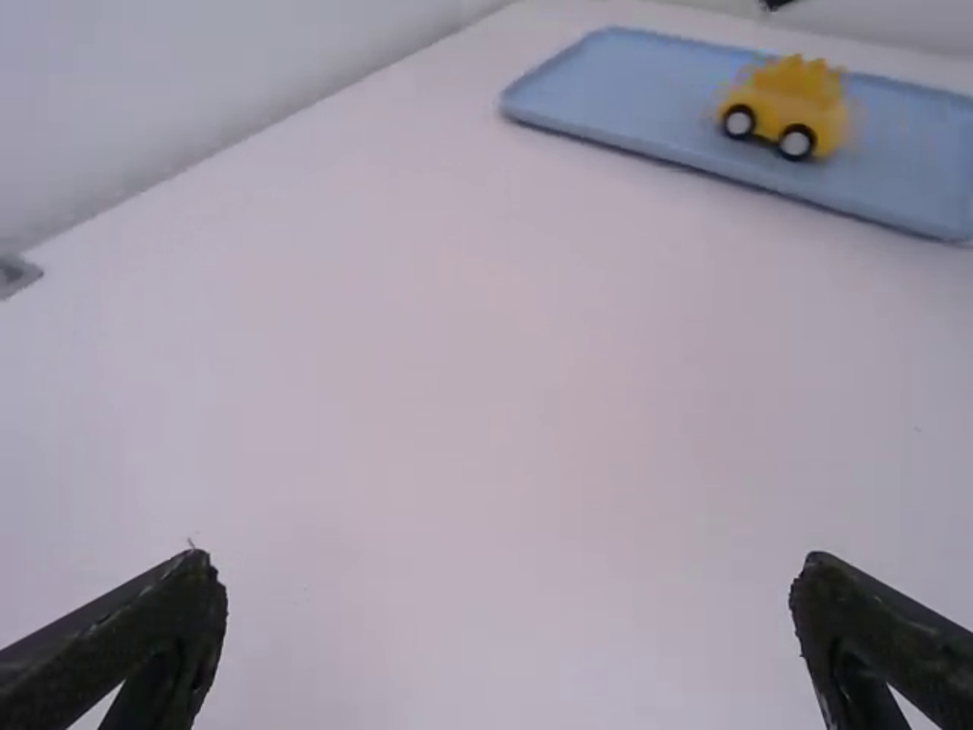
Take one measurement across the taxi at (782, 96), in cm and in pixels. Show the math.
Actual span: about 7.4 cm
Opposite edges: (782, 58), (782, 154)
Apparent span = 154 - 58 = 96 px
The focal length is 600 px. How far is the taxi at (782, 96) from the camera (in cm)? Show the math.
Depth = focal length * actual span / apparent span = 600 * 7.4 / 96 = 46.2 cm
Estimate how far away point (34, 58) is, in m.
0.346
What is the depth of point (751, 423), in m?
0.282
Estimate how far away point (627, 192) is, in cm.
42.4
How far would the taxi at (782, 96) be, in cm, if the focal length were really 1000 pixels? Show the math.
Depth = focal length * actual span / apparent span = 1000 * 7.4 / 96 = 77.1 cm
